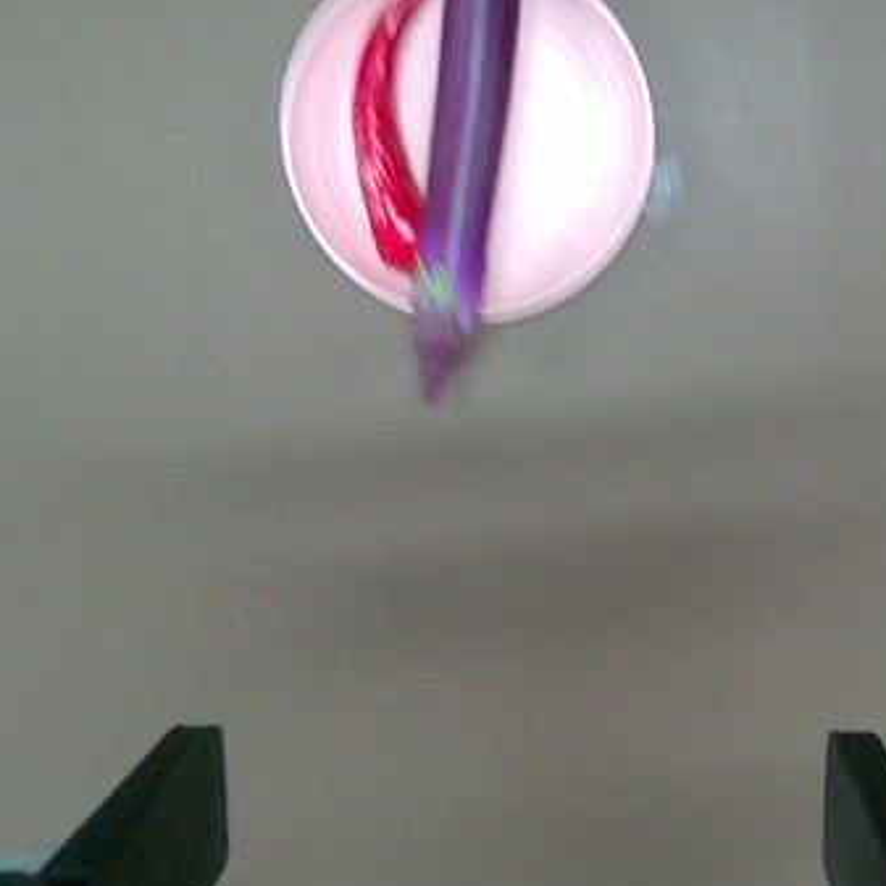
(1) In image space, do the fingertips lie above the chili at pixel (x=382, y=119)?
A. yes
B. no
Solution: B
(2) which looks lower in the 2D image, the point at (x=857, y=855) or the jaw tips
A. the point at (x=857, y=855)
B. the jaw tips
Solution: A
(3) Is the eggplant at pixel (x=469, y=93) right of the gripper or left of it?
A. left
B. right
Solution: A
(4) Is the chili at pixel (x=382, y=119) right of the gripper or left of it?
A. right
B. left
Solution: B
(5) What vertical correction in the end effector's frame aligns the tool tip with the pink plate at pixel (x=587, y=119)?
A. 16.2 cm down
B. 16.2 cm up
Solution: B
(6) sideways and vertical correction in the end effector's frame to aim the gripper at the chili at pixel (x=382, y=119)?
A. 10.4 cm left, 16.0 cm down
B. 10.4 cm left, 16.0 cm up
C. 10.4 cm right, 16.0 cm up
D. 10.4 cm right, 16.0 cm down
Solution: B
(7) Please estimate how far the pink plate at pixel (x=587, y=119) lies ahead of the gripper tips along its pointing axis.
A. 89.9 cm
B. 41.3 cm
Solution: B
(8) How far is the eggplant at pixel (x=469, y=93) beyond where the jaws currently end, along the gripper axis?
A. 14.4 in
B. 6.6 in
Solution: A
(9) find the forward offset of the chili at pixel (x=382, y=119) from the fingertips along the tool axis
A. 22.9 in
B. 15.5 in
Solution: B
